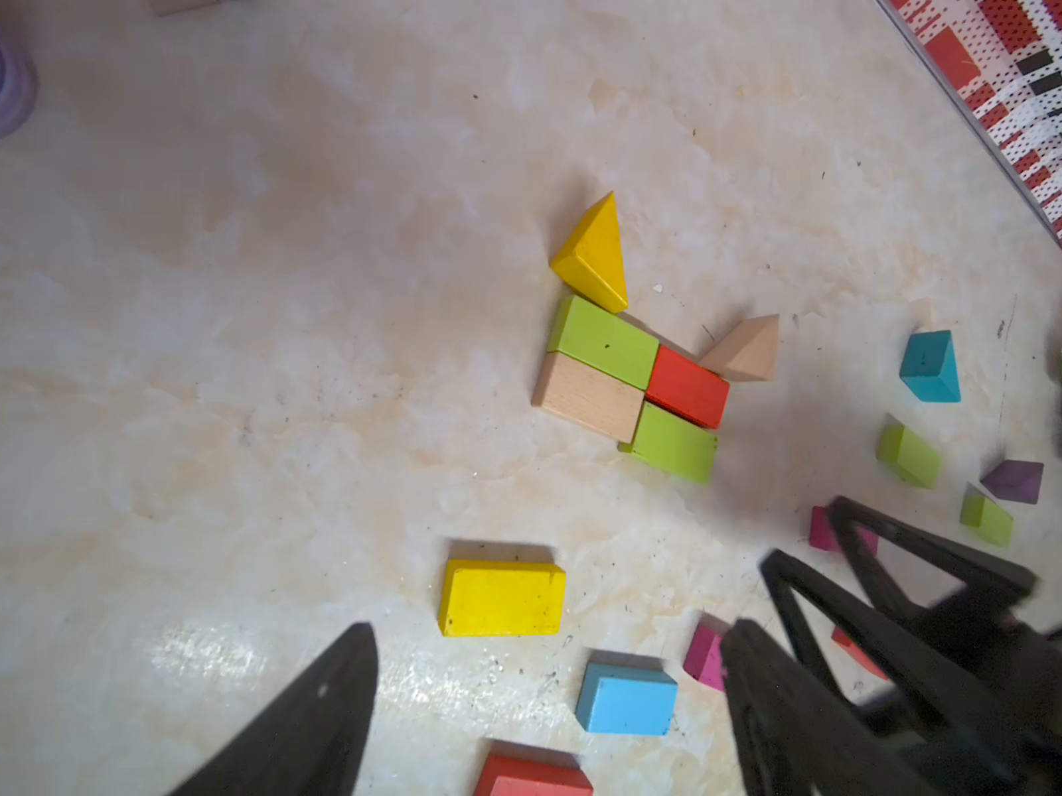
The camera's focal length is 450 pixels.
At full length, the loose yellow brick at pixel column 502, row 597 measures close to 62 millimeters.
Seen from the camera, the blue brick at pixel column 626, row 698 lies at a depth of 250 millimeters.
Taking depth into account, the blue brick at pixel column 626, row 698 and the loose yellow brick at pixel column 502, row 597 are 99 millimeters apart.
